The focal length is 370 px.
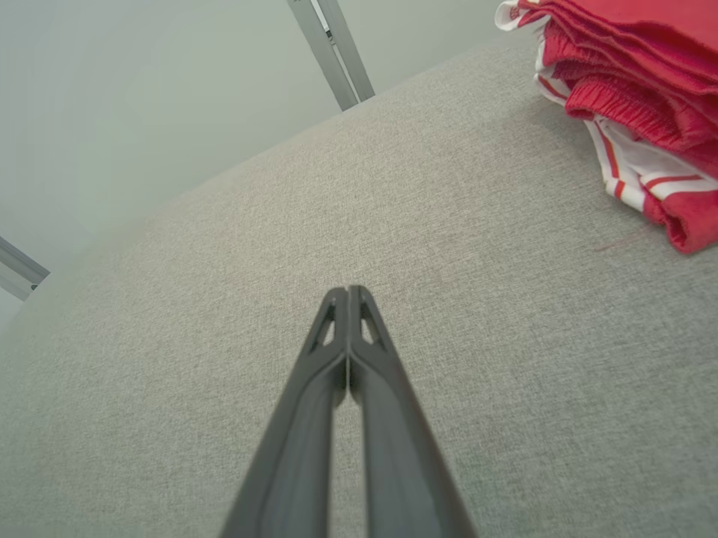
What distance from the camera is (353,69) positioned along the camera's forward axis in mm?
709

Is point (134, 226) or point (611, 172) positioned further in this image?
point (134, 226)

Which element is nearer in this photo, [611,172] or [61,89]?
[611,172]

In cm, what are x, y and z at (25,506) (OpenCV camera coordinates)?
(-25.1, 18.0, 25.1)

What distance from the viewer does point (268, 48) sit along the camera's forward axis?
2.197ft

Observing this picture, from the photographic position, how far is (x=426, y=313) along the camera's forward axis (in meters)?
0.204

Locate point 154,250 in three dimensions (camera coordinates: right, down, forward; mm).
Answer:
(-231, -21, 403)

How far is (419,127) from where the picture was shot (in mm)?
324

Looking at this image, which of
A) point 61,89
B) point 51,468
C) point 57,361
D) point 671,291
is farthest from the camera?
point 61,89

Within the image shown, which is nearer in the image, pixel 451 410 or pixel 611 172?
pixel 451 410

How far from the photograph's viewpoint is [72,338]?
0.357 m

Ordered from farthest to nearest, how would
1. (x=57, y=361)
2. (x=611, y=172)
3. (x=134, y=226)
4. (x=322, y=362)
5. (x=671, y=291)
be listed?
(x=134, y=226), (x=57, y=361), (x=611, y=172), (x=671, y=291), (x=322, y=362)

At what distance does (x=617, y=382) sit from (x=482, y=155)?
0.166 metres

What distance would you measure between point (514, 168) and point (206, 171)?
754mm

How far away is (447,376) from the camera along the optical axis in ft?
0.597

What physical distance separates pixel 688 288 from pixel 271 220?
0.916ft

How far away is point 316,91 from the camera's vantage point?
28.66 inches

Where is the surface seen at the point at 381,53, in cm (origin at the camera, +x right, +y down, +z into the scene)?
(4.1, -40.8, 69.6)

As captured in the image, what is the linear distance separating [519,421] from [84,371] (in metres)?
0.345

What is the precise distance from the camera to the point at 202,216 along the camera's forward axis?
406 mm

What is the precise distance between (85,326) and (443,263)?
14.29 inches

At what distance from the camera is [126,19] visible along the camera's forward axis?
61.4cm

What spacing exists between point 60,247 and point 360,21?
95.0cm
